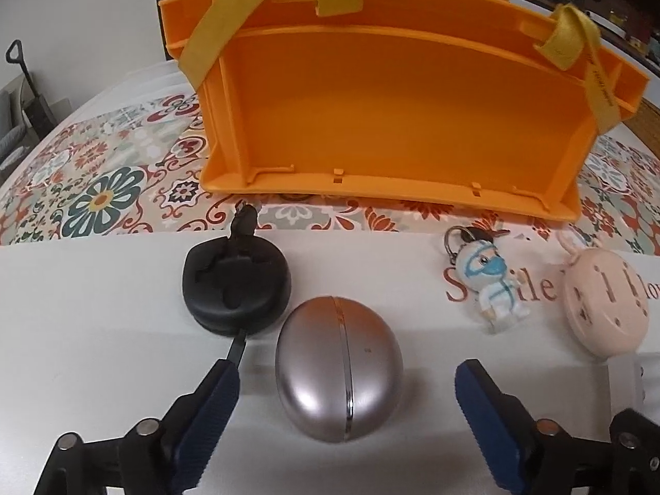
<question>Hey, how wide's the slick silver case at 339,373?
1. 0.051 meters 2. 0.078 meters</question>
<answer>1</answer>
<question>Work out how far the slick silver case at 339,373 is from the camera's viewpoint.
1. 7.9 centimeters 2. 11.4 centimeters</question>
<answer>2</answer>
